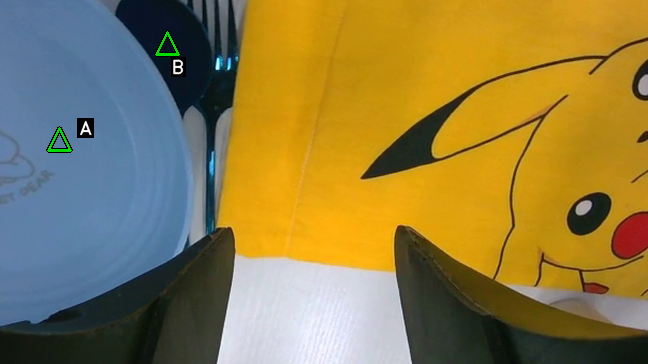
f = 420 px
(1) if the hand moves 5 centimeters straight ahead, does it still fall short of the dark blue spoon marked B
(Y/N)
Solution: Y
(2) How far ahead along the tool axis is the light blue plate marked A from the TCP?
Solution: about 5.9 centimeters
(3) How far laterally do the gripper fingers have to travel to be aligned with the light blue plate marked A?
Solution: left by 11.9 centimeters
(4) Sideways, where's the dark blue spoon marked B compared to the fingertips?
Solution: left by 6.4 centimeters
